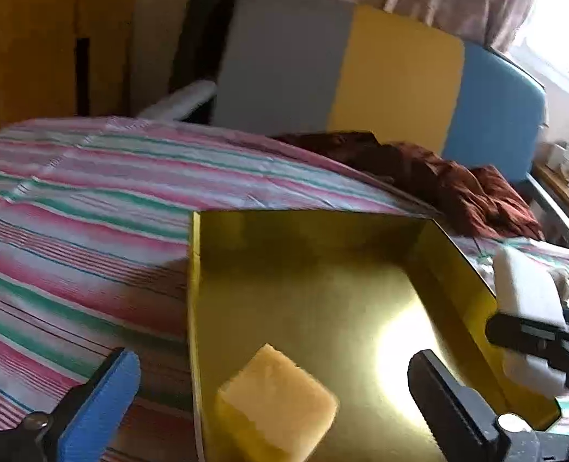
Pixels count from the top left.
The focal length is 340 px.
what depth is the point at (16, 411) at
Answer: 15.6 centimeters
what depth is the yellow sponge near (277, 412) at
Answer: 17.5 centimeters
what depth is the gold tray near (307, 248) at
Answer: 36.6 centimeters
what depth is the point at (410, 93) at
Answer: 92.8 centimeters
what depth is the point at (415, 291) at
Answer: 34.4 centimeters
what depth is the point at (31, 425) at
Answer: 5.5 centimeters
